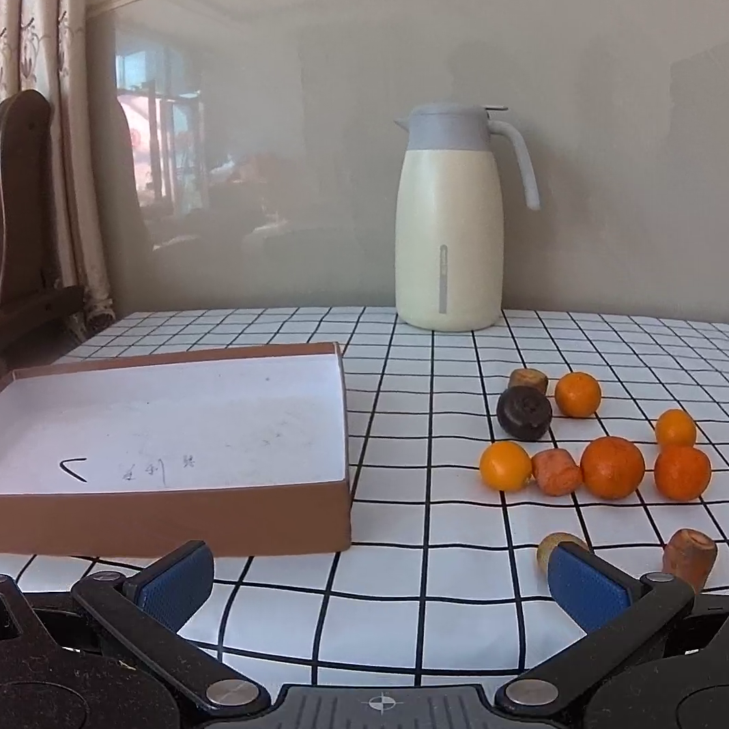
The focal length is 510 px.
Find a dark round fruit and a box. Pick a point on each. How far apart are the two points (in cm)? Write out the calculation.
Dark round fruit: pixel (525, 414), depth ≈ 36.7 cm
Box: pixel (127, 457), depth ≈ 35.5 cm
Offset in the image plane ≈ 30.2 cm
Depth offset = 36.7 − 35.5 = 1.2 cm
Total distance = √(offset in the image plane² + depth offset²) = √(30.2² + 1.2²) = 30.2 cm
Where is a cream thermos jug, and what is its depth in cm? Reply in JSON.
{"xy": [449, 217], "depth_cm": 53.7}
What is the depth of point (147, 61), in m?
0.582
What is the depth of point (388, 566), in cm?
26.3
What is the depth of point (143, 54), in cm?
57.7
